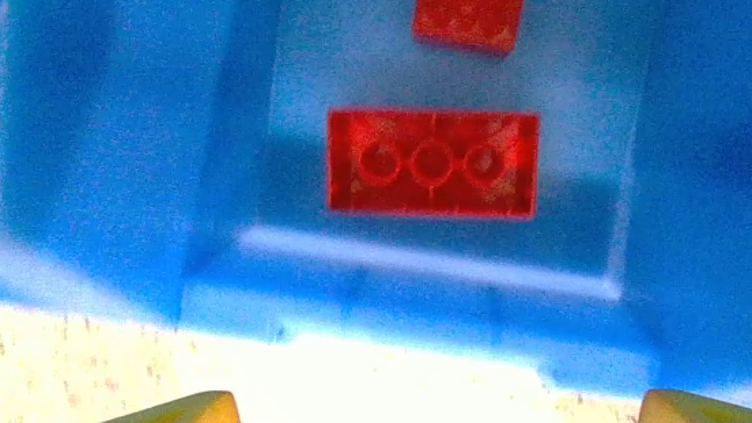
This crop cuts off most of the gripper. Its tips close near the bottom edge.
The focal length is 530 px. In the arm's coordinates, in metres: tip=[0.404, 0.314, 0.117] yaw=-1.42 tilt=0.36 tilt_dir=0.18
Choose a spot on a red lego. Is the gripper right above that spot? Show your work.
Red lego: at (423, 163)
Spot straight below the gripper: (439, 334)
Offset right in the picture ≈ -0.004 m
Offset up in the picture ≈ 0.044 m
Picture right, in the arm's axes = (cos(yaw), sin(yaw)) = (cos(-1.42), sin(-1.42)) = (0.150, -0.989)
Picture up, in the arm's axes = (-sin(yaw), cos(yaw)) = (0.989, 0.150)
Move = offset right × picture right + offset up × picture up = -0.004 × (0.150, -0.989) + 0.044 × (0.989, 0.150) = (0.043, 0.011) m
New position = tip + move = (0.404, 0.314) + (0.043, 0.011) = (0.447, 0.325) m
Length of the move = √(0.043² + 0.011²) = 0.044 m
Lined up (within 0.02 m)? 0.044 ≥ 0.02, so no
